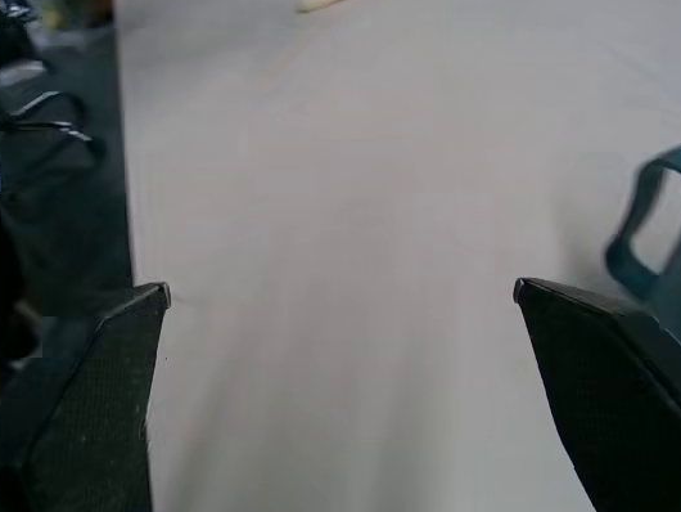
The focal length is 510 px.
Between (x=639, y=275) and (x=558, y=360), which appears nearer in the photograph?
(x=558, y=360)

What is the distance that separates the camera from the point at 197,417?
0.722 feet

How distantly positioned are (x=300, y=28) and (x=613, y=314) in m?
0.46

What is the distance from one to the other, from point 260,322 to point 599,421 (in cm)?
19.2

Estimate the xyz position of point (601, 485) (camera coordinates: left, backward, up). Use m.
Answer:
(-0.039, -0.076, -0.034)

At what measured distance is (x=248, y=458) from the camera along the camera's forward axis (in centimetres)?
20.6

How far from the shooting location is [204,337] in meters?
0.25

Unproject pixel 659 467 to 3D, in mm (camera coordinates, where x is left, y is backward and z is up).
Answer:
(-40, -64, -26)

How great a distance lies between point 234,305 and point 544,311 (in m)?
0.19

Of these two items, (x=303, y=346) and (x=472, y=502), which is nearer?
(x=472, y=502)

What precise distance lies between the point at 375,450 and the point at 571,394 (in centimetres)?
13.1

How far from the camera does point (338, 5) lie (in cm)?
50.0

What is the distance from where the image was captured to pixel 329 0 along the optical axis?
509 mm

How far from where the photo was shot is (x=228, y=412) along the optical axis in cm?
22.0

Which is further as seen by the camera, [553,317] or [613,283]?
[613,283]

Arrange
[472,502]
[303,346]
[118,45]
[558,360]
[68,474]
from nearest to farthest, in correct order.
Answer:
[68,474]
[558,360]
[472,502]
[303,346]
[118,45]

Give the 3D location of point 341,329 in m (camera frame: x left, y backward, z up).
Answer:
(0.000, -0.244, -0.035)

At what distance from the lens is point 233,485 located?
0.20m

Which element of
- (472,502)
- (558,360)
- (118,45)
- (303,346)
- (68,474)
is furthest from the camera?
(118,45)

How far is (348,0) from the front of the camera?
504 mm

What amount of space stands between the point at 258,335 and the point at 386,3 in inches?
15.02

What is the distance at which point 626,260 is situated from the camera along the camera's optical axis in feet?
0.76

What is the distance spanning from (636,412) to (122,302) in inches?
2.97
